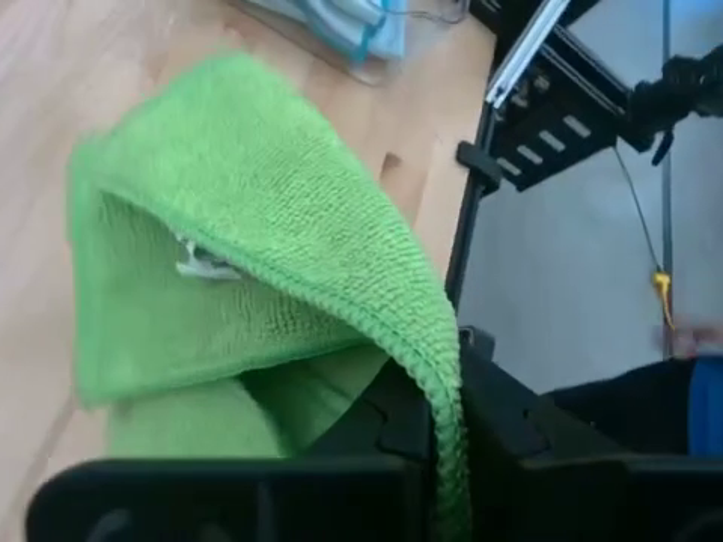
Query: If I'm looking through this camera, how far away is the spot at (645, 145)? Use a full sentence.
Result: The image puts the spot at (645, 145) at a depth of 67.6 centimeters.
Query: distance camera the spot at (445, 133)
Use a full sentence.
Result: The distance from the camera to the spot at (445, 133) is 49.0 centimeters.
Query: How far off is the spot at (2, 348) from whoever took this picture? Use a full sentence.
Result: The spot at (2, 348) has a depth from the camera of 27.6 centimeters.
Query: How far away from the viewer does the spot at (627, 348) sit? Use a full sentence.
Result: The camera's distance to the spot at (627, 348) comes out to 171.0 centimeters.
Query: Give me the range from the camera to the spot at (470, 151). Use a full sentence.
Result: The distance from the camera to the spot at (470, 151) is 49.4 centimeters.
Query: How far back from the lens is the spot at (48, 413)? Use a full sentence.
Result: The depth of the spot at (48, 413) is 27.7 centimeters.
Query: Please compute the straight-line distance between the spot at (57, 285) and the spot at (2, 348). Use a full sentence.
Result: Measured in 3D, the distance from the spot at (57, 285) to the spot at (2, 348) is 4.4 centimeters.
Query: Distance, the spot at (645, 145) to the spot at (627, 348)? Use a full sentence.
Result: The real-world distance between the spot at (645, 145) and the spot at (627, 348) is approximately 126.3 centimeters.
